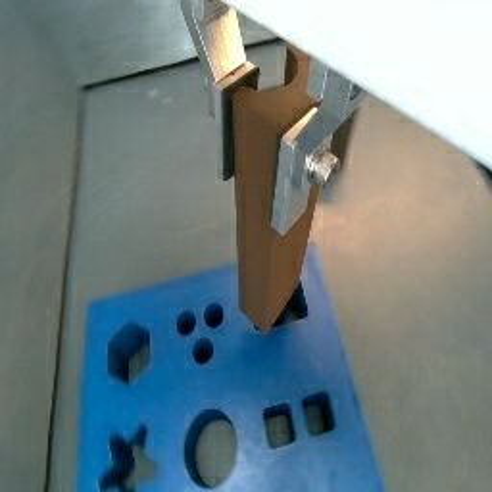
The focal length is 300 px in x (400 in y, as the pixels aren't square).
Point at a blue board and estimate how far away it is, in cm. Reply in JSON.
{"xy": [164, 362], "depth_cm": 26.6}
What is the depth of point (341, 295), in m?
0.331
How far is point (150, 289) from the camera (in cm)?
29.4
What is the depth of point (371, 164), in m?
0.398
